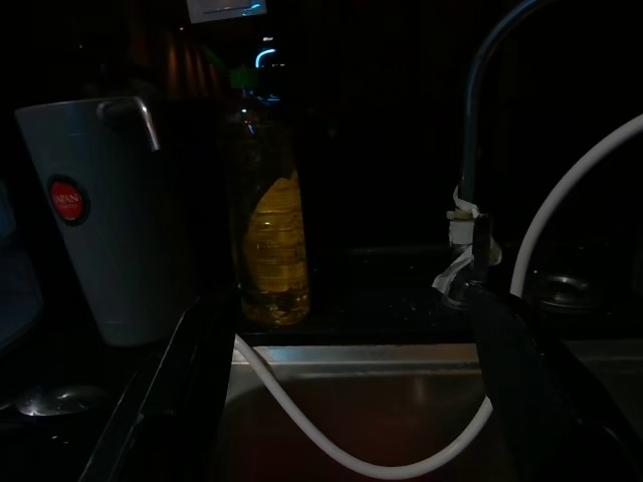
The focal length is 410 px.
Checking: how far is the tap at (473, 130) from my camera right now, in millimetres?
I'd say 366 millimetres.
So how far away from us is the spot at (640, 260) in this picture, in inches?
The spot at (640, 260) sits about 16.0 inches away.
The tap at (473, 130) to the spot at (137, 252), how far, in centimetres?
About 33.4 centimetres apart.
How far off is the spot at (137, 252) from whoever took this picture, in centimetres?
The camera is 38.1 centimetres from the spot at (137, 252).
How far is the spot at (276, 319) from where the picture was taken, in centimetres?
44.2 centimetres or so.
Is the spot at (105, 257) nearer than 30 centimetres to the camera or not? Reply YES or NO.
NO
